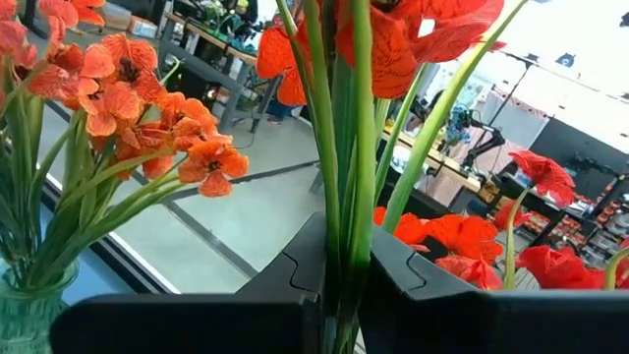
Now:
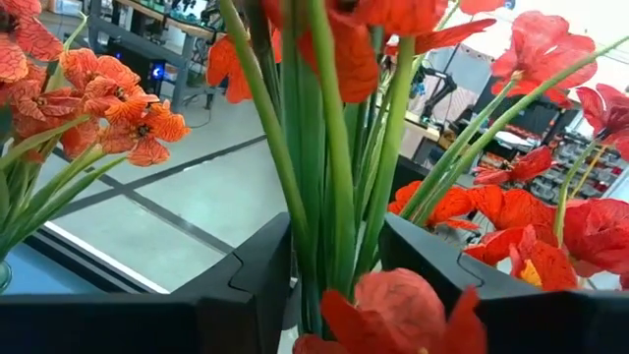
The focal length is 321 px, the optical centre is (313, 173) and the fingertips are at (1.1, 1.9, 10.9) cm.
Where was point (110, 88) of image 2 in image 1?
[195, 129]
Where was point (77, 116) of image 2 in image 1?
[162, 147]
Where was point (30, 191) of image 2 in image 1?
[111, 202]
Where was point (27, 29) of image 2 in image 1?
[144, 79]
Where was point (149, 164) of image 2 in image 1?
[214, 195]
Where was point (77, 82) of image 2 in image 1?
[167, 119]
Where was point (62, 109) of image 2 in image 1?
[153, 141]
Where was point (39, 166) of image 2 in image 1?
[121, 182]
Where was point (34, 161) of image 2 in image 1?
[120, 179]
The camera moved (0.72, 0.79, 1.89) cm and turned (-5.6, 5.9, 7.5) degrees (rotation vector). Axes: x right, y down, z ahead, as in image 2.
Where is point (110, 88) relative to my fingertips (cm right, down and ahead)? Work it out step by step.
In image 1: (195, 129)
Lens distortion: small
With the camera's turn undone = (195, 129) rotated by (5.6, -5.9, -7.5) degrees = (146, 113)
Parallax in x = 146 - 110 = 36 px
Pixels from centre = 146 - 313 = -167 px
Depth = (focal length * move right - pixels from centre * move ahead) / parallax = (321 * 0.72 - (-167) * 1.89) / 36 = (231.12 - (-315.63)) / 36 = 546.75 / 36 = 15.2 cm
Right of the camera = (x - centre x) * depth / focal length = (110 - 313) * 15.2 / 321 = -9.6 cm
Down from the camera = (y - centre y) * depth / focal length = (88 - 173) * 15.2 / 321 = -4.0 cm
From the fingertips = (right, down, depth) - fingertips = (-9.6, -4.0, 15.2) - (1.1, 1.9, 10.9) = (-10.7, -5.9, 4.3) cm
If I closed now, would that point be between the fingertips? no
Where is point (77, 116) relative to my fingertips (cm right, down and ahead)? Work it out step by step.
In image 1: (162, 147)
Lens distortion: small, but the shift is too small to rely on once the turn is undone
Estimated depth ≈ 15.5 cm
Right of the camera ≈ -11.6 cm
Down from the camera ≈ -2.8 cm
From the fingertips = (right, down, depth) - fingertips = (-11.6, -2.8, 15.5) - (1.1, 1.9, 10.9) = (-12.7, -4.7, 4.6) cm
If I closed now, would that point be between the fingertips? no
